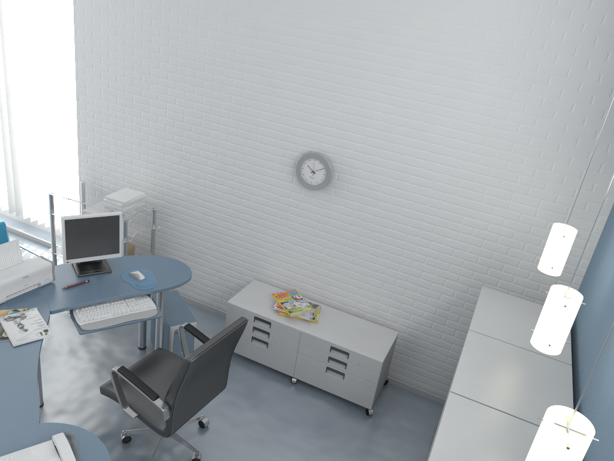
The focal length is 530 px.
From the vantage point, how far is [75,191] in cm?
452

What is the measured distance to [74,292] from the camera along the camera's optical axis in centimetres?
332

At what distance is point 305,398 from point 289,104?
83.4 inches

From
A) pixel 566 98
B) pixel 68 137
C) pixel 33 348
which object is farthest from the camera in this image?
pixel 68 137

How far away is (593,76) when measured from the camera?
2968 mm

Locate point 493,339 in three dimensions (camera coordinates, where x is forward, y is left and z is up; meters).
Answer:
(2.81, -0.99, -0.57)

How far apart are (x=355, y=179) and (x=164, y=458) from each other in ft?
7.16

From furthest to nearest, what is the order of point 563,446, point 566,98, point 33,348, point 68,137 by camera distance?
point 68,137, point 566,98, point 33,348, point 563,446

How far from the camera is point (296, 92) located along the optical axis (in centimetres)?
372

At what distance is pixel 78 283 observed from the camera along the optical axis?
11.1 feet

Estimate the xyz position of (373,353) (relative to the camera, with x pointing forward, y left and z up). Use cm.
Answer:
(366, -46, -84)

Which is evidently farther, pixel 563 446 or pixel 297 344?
pixel 297 344

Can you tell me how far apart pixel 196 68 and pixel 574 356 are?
10.4 feet

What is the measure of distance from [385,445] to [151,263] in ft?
6.69

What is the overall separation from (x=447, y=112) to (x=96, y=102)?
2.91 metres

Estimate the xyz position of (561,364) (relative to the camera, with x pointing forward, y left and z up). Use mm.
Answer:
(2683, -1285, -676)

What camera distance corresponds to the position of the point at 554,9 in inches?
116

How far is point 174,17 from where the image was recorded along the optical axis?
3929mm

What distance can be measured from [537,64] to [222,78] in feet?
7.03

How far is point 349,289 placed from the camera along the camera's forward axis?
13.3 ft

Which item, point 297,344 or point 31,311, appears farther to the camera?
point 297,344

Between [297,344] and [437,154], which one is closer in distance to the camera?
[437,154]

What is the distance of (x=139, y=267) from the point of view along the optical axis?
12.2 feet
